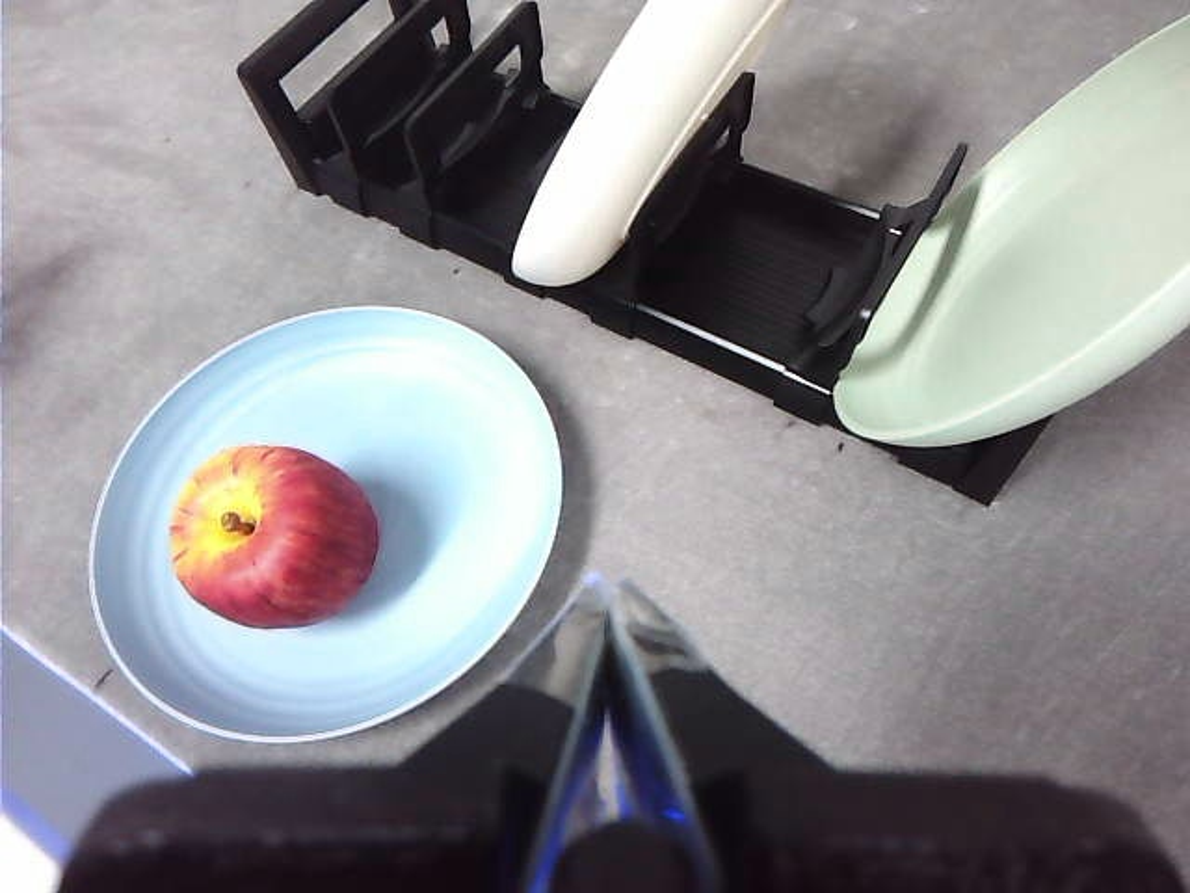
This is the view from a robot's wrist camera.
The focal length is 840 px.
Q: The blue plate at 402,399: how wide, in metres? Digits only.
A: 0.199
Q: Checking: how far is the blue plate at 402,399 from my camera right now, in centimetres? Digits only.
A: 39.9
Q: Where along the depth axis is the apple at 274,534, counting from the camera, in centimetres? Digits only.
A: 29.7
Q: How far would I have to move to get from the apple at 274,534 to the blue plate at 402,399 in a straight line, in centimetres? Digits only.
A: 11.7
